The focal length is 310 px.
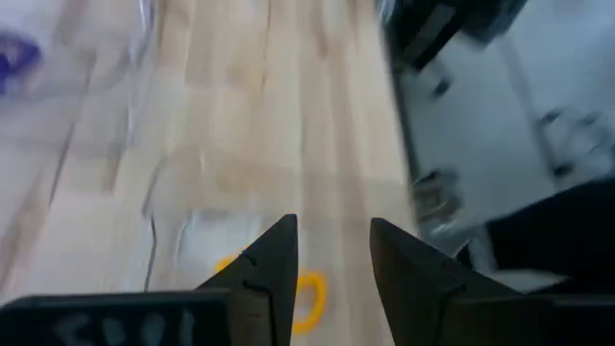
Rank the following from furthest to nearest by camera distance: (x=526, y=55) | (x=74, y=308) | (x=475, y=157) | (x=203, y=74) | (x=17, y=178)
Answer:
(x=526, y=55) > (x=475, y=157) > (x=203, y=74) > (x=17, y=178) > (x=74, y=308)

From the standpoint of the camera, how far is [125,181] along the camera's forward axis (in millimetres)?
286

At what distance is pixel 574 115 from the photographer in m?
1.838

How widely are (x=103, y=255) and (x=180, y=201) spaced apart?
7.5 centimetres

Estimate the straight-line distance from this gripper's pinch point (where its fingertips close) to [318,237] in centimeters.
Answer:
22.0

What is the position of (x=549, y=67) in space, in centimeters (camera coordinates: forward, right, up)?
(198.1, 153.9, 69.2)

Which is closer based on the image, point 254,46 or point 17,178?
point 17,178

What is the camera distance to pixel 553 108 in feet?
5.931

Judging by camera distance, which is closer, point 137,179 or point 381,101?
point 137,179

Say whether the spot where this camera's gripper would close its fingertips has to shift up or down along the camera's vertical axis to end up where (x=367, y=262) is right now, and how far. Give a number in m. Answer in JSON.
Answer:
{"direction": "down", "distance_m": 0.074}

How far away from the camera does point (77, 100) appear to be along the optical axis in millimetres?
301

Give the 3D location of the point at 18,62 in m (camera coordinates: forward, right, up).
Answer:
(0.296, -0.280, 0.108)

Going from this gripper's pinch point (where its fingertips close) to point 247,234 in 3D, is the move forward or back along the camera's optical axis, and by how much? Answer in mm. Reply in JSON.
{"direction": "forward", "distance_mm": 193}

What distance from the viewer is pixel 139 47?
1.141 ft

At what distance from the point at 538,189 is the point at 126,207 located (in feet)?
5.721

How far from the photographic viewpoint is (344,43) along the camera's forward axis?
18.24 inches

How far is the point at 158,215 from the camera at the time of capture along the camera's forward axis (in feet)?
0.929

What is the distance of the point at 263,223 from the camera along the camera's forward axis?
312 mm

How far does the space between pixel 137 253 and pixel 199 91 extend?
184mm

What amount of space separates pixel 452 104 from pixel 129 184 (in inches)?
62.29

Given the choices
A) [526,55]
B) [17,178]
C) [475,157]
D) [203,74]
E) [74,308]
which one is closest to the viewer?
[74,308]

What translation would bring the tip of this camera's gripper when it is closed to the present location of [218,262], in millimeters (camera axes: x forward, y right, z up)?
(174, -94, -61)

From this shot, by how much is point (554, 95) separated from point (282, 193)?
221.6 centimetres

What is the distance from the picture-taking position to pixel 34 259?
24.1 cm

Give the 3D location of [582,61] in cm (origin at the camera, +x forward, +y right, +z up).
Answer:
(214.3, 189.7, 79.5)

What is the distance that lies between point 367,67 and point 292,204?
25.0 cm

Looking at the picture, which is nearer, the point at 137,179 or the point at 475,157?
the point at 137,179
